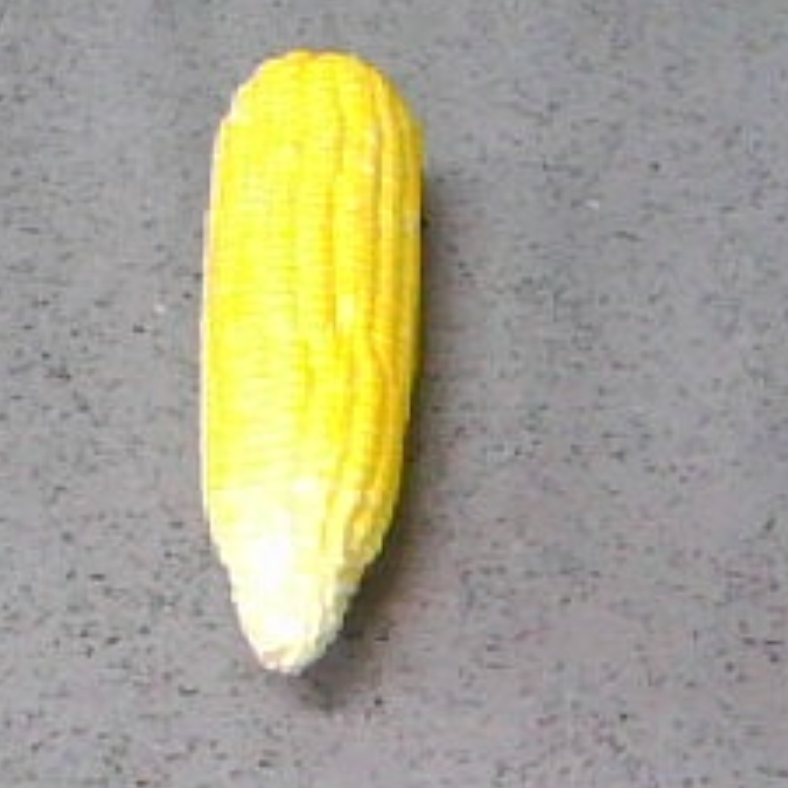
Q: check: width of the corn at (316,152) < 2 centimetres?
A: no
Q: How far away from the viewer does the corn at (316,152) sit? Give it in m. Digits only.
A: 0.402
